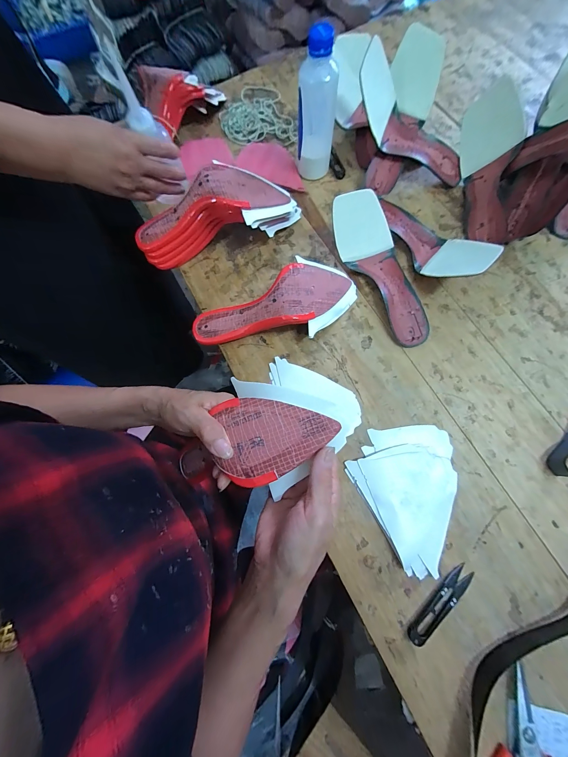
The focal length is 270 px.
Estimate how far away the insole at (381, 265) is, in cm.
41.7
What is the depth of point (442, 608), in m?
0.316
